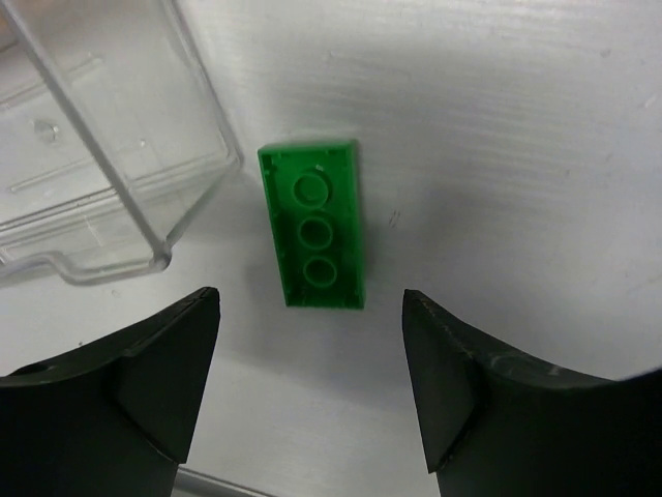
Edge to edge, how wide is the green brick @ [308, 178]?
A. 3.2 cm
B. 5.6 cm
A
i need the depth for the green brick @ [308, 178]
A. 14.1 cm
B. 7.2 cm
A
